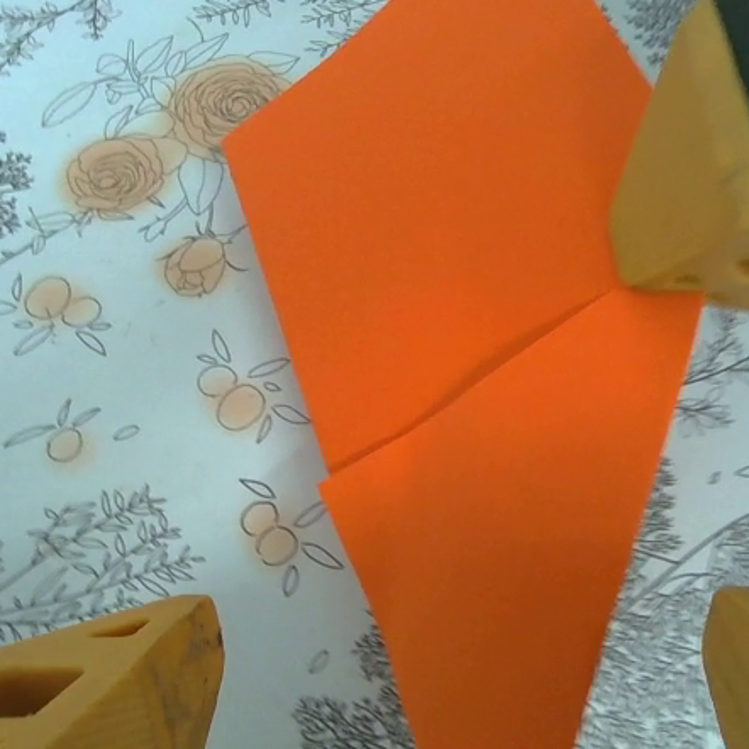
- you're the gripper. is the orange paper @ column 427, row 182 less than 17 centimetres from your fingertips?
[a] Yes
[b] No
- [a] Yes
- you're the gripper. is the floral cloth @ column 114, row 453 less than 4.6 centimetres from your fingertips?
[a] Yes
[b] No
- [b] No
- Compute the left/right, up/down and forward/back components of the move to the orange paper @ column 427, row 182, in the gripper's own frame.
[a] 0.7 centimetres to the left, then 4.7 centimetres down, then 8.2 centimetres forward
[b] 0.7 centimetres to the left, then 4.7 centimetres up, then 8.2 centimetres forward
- [b] 0.7 centimetres to the left, then 4.7 centimetres up, then 8.2 centimetres forward
